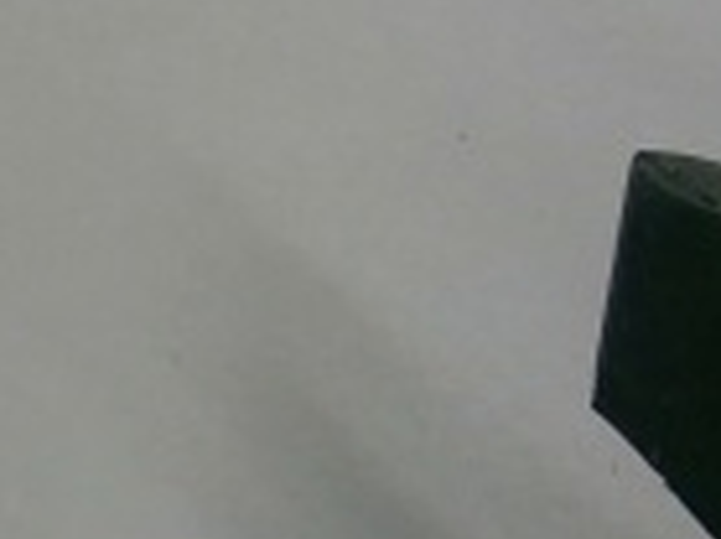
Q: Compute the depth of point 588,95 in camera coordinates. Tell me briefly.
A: 19.2cm or so.
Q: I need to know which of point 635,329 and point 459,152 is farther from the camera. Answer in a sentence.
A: Point 459,152 is more distant.
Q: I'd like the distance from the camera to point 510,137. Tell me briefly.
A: Somewhere near 18.9cm.
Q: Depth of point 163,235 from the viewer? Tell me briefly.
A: Around 18.3cm.
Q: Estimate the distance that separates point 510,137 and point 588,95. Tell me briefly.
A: Around 1.5cm, point to point.
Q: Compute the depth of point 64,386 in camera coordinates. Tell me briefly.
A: 17.0cm from the camera.
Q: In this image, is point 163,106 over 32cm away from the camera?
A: No
